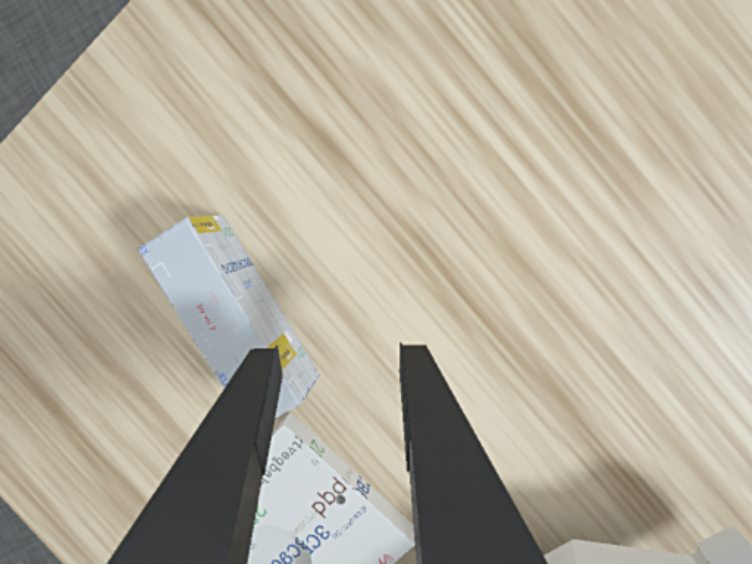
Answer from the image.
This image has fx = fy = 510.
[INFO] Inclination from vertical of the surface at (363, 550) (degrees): 90
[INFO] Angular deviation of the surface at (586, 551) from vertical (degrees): 13
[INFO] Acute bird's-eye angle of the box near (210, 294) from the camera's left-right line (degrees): 60
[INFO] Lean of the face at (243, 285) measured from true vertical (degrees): 0
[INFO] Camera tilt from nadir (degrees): 10
